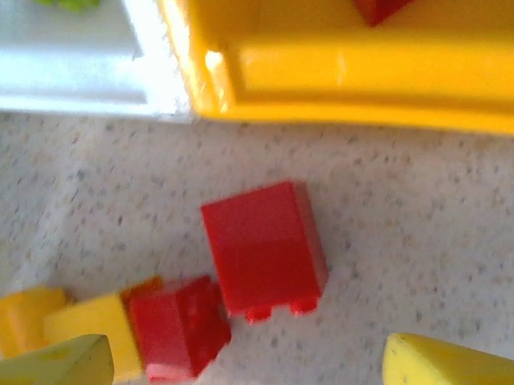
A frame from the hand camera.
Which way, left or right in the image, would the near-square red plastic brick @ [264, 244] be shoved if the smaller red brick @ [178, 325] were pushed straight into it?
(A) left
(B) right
(B) right
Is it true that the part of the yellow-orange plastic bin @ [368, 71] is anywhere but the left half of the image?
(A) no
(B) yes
(B) yes
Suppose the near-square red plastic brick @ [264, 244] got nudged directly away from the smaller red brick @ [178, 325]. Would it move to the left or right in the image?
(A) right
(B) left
(A) right
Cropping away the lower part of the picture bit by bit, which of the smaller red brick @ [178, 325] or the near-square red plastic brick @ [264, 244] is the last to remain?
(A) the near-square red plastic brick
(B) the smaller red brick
(A) the near-square red plastic brick
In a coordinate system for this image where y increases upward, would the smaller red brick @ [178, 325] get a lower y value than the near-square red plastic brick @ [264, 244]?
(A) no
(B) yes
(B) yes
